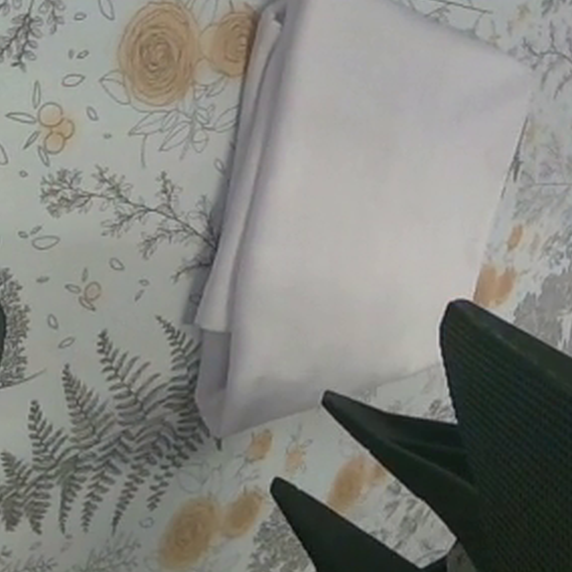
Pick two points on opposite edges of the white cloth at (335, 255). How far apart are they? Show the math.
Actual span: about 20.1 cm
Opposite edges: (288, 413), (410, 10)
Span in the image = sqrt((410 - 288)^2 + (413 - 10)^2) = 421 px
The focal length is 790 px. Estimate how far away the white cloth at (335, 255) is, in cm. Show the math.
Depth = focal length * actual span / span in the image = 790 * 20.1 / 421 = 37.7 cm
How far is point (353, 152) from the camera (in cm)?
36.3
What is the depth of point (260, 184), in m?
0.329
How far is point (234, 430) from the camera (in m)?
0.359
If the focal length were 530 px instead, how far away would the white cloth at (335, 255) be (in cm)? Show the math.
Depth = focal length * actual span / span in the image = 530 * 20.1 / 421 = 25.3 cm
